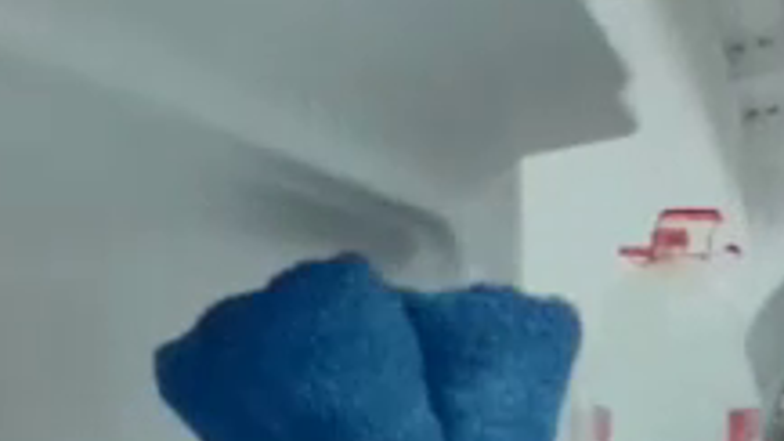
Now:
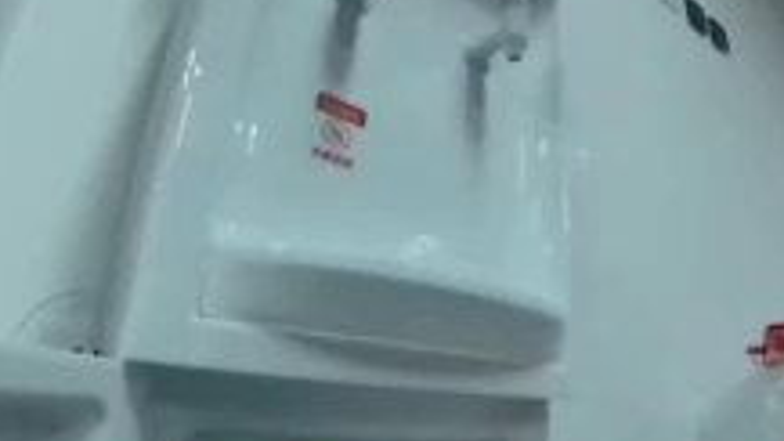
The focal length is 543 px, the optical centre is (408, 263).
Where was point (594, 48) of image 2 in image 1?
out of view
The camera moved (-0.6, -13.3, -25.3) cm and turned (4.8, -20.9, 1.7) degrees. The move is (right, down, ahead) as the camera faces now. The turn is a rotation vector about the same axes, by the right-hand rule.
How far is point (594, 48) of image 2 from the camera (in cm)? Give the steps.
Match in image 1: out of view, so can't triangulate
Depth ≈ 92.4 cm
